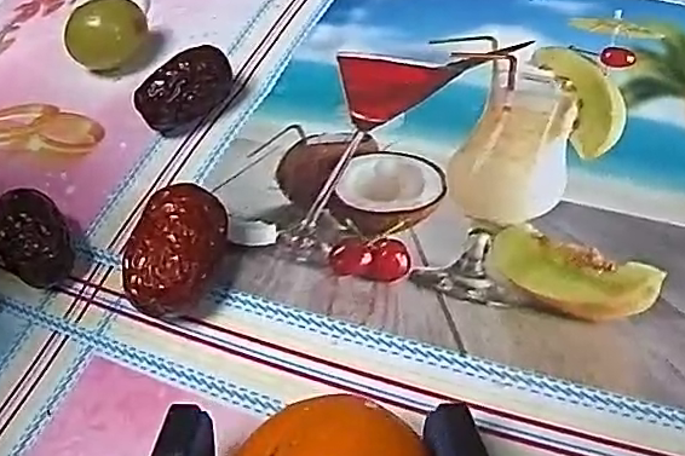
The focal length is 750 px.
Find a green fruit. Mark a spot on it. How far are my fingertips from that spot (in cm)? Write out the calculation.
Where the fingertips would meet: at (315, 441), depth ≈ 12.9 cm
Green fruit: at (104, 34), depth ≈ 21.4 cm
Forward = object depth - fingertip depth = 21.4 - 12.9 = 8.5 cm
Right of the fingertips ≈ -6.3 cm
Down from the fingertips ≈ -9.8 cm
Straight-line distance = √(forward² + right² + down²) = √(8.5² + (-6.3)² + (-9.8)²) = 14.4 cm
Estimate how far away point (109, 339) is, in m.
0.160
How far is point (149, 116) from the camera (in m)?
0.193
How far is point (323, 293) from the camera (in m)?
0.156
